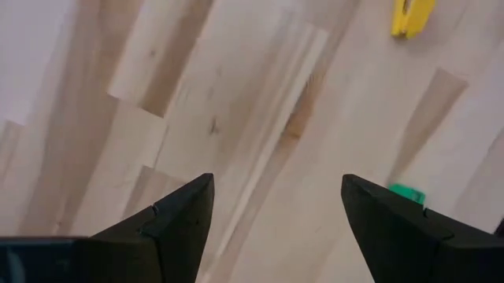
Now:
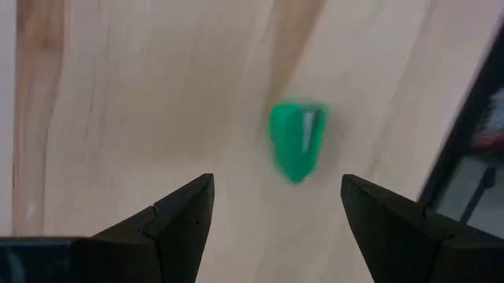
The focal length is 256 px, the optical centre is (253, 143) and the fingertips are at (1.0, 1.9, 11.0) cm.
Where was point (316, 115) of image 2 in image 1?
[418, 196]
